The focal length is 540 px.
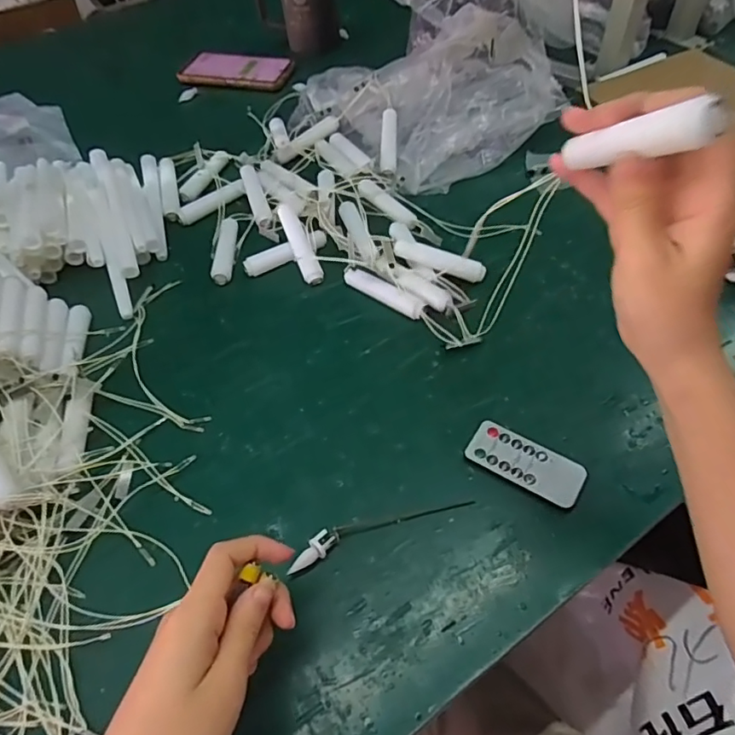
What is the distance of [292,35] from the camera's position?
0.857 meters

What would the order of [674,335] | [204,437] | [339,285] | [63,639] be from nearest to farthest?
[674,335]
[63,639]
[204,437]
[339,285]

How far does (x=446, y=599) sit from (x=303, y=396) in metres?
0.198

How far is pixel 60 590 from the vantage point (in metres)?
0.374

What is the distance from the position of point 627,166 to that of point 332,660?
324 millimetres

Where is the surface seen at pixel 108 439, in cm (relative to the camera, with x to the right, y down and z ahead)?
(-21.4, 6.0, 44.6)

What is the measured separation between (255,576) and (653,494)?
0.278 m

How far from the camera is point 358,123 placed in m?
0.680

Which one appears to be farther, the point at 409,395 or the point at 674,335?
the point at 409,395

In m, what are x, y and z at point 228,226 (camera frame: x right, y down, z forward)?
(-0.152, -0.155, 0.594)

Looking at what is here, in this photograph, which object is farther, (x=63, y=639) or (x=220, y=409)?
(x=220, y=409)

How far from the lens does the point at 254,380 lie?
0.476 m

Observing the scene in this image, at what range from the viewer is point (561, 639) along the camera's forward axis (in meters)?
0.744

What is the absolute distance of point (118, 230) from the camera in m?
0.553

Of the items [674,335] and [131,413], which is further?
[131,413]

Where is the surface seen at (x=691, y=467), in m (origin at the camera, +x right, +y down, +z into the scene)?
(0.176, 0.054, 0.293)

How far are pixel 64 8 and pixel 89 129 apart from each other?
1.729 meters

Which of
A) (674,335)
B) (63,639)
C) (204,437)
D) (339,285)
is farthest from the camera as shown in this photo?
(339,285)

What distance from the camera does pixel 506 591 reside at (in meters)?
0.354

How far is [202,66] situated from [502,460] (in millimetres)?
774

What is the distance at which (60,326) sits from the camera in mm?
501

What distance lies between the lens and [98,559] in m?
0.385

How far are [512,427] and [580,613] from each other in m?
0.478
